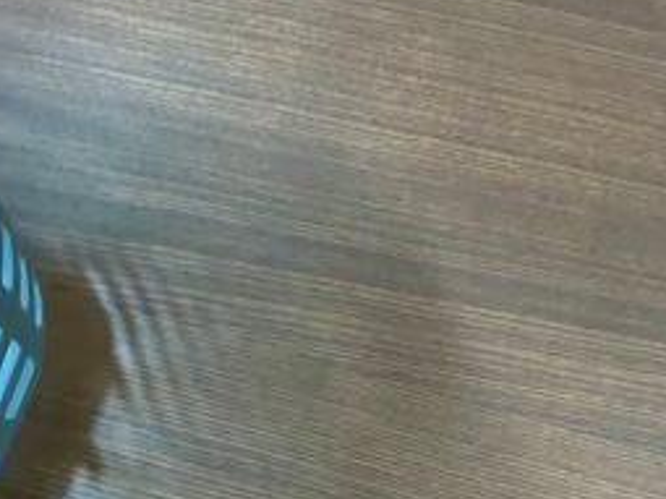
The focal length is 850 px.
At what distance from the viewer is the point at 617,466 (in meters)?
0.318

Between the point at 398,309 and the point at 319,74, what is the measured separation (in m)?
0.108

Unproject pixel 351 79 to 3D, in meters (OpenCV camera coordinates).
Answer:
(0.008, -0.072, 0.368)

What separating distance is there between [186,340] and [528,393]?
0.442 ft

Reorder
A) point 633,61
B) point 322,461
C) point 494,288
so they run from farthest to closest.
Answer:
point 633,61 > point 494,288 > point 322,461

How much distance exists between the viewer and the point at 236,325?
0.332 metres

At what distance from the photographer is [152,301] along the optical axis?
33.4 cm

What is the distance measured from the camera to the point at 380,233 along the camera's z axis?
34.6 centimetres

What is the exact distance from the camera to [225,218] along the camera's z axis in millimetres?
346

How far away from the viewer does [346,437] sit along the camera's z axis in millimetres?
319

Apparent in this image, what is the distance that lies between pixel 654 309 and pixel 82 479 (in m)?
0.233

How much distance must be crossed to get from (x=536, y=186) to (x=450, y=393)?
95mm

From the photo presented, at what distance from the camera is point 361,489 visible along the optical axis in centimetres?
31.2

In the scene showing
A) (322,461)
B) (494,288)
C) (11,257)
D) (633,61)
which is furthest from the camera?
(633,61)

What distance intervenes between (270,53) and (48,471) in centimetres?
19.3

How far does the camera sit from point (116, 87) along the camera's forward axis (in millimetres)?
364

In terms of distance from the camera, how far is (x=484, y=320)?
1.099 feet

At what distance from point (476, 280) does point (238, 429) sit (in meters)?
0.111

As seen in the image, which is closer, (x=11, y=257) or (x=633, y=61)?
(x=11, y=257)

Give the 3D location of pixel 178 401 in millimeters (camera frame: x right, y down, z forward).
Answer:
(-58, 58, 322)

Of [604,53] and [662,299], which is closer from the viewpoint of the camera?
[662,299]

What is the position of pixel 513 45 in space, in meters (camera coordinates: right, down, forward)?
(0.079, -0.088, 0.375)
